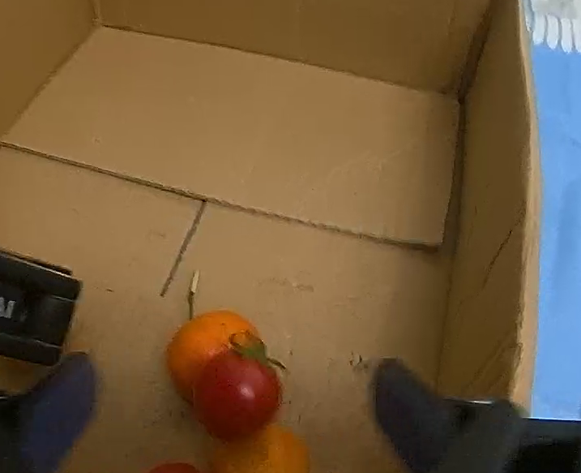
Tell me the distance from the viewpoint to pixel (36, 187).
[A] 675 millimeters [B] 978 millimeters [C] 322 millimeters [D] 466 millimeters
C
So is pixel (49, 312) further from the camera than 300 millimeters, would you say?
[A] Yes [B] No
B
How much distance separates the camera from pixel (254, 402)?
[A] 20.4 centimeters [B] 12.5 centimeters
A
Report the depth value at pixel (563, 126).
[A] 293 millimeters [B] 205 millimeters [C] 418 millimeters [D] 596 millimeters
C
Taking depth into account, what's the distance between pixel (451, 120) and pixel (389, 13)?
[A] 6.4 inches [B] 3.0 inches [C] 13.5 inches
B
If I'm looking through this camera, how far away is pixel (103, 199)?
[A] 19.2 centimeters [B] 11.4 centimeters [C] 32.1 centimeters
C
